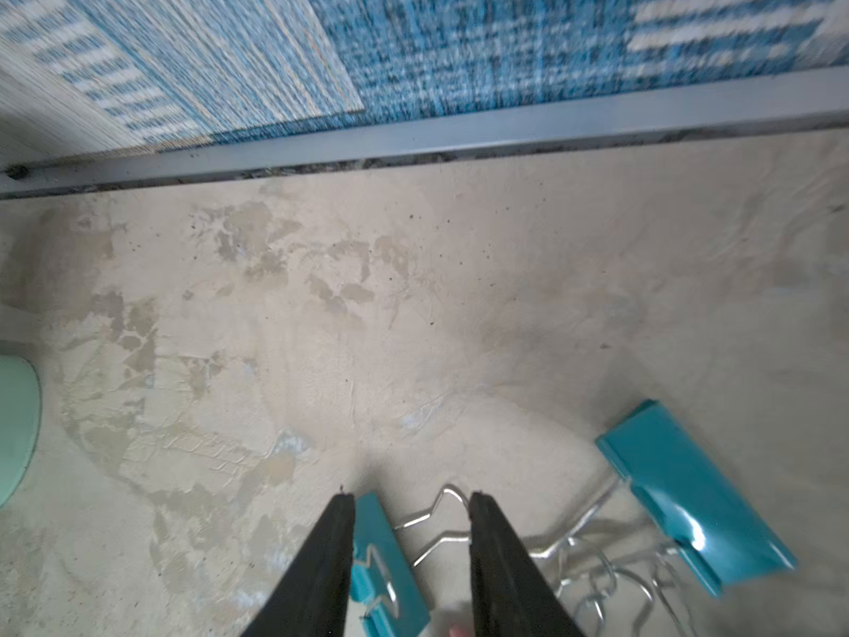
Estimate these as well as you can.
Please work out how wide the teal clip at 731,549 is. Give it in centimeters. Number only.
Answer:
2.5
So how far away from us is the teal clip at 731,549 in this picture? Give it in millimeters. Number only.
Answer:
108
